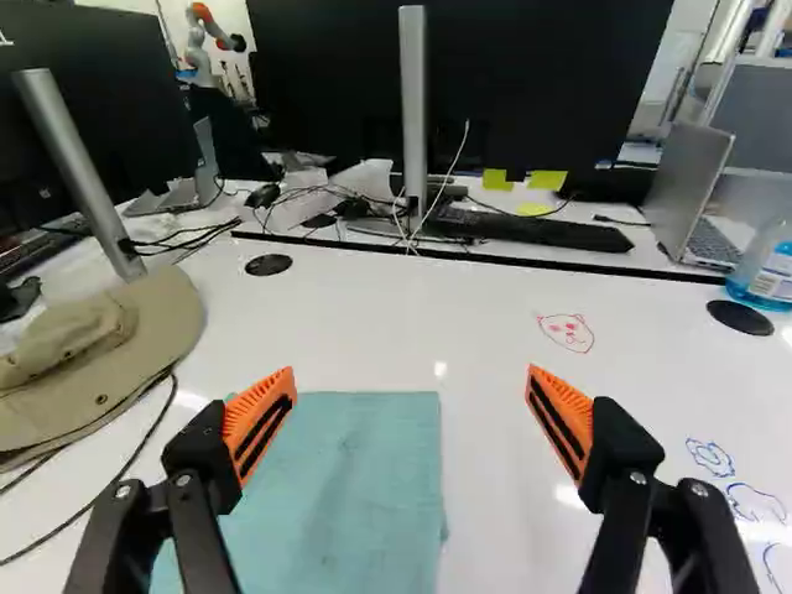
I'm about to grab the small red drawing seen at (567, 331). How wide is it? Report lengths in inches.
About 2.8 in.
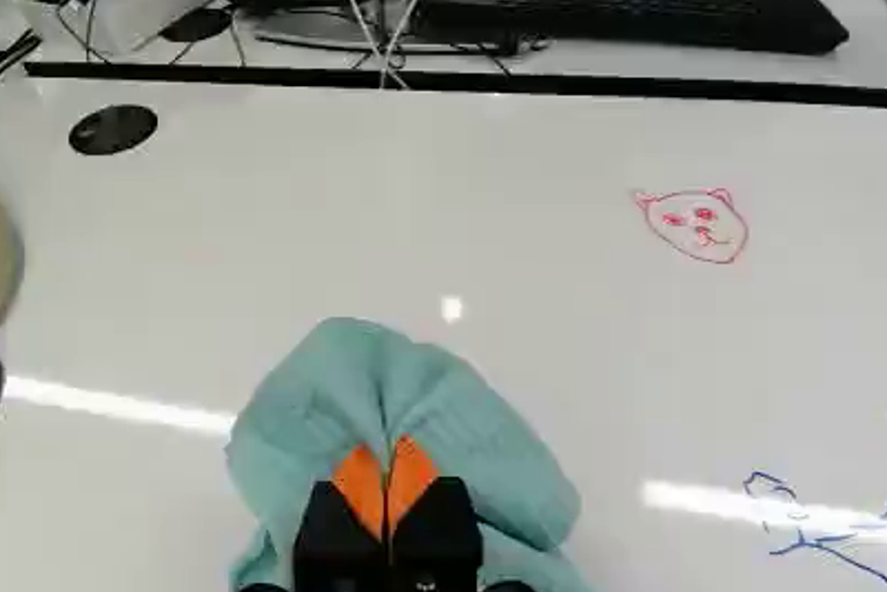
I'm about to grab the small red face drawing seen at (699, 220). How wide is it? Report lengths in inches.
About 2.9 in.
